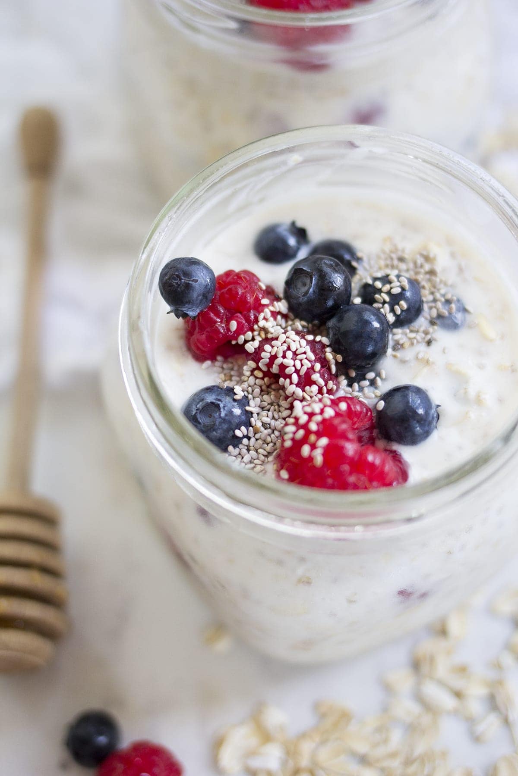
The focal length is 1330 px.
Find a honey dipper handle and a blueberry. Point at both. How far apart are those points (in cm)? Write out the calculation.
Honey dipper handle: at (32, 294), depth ~ 36.9 cm
Blueberry: at (217, 414), depth ~ 27.6 cm
Gap across the image ~ 6.3 cm
Depth gap = 36.9 - 27.6 = 9.3 cm
Total distance = sqrt(gap across the image**2 + depth gap**2) = sqrt(6.3**2 + 9.3**2) = 11.2 cm
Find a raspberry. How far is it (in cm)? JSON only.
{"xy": [336, 448], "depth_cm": 26.2}
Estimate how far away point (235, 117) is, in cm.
33.2
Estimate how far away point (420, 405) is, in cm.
27.3
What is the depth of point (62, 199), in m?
0.389
